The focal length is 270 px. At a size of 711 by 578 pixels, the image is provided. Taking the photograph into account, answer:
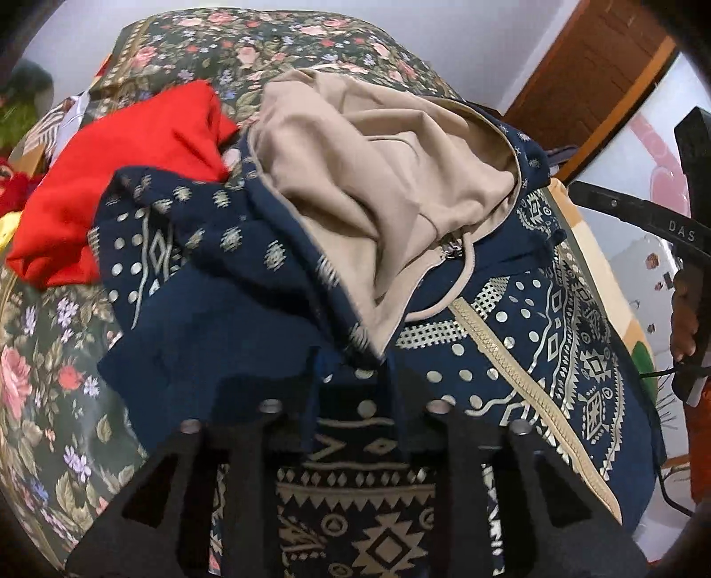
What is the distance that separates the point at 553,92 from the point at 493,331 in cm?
215.5

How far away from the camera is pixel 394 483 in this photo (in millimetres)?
97

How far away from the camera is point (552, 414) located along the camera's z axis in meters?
0.112

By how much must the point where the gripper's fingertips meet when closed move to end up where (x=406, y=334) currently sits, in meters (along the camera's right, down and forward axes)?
(0.027, -0.009, 0.014)

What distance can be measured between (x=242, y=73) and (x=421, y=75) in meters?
0.356

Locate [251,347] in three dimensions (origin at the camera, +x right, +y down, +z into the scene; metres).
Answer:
(-0.052, 0.030, 0.126)

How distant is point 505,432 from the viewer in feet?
0.212

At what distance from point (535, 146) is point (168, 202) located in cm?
27.5

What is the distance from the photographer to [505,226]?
0.682 feet

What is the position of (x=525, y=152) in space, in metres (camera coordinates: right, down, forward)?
(0.138, -0.110, 0.172)

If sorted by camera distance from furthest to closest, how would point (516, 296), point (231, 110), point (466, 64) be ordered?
1. point (466, 64)
2. point (231, 110)
3. point (516, 296)

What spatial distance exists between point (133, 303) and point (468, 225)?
0.238m

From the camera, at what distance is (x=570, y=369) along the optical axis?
13.9 centimetres

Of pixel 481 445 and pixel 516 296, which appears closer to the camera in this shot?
pixel 481 445

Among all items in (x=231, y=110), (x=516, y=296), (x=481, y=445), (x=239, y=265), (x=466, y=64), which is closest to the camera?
(x=481, y=445)

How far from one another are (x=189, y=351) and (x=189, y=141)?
171 mm

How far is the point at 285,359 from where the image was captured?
0.403 ft

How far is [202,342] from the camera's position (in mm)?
126

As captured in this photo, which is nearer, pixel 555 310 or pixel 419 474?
pixel 419 474

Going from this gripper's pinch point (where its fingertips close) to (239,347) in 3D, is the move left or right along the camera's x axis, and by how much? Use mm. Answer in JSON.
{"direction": "left", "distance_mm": 59}

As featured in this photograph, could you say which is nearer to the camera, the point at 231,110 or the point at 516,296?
the point at 516,296

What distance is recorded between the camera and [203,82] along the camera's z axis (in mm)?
208

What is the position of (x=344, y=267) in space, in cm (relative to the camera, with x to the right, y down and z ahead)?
(-0.6, -0.9, 12.8)

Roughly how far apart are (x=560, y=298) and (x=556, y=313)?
0.023 m

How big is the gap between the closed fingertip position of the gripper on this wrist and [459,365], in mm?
56

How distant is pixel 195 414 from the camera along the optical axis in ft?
0.357

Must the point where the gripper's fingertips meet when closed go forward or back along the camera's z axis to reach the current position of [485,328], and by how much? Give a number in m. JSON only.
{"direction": "forward", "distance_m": 0.023}
